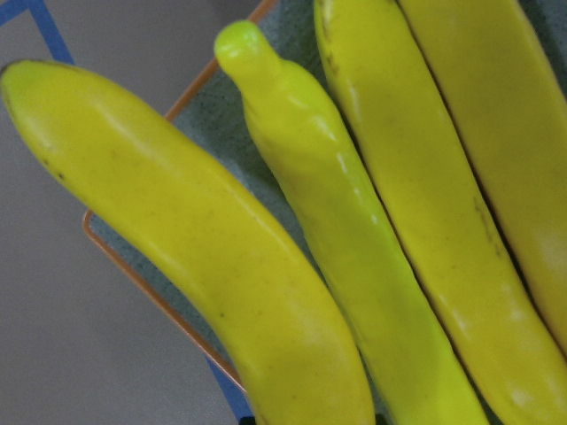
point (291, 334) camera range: 11.7 cm
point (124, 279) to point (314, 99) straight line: 16.3 cm
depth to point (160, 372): 24.2 cm
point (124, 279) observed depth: 23.9 cm
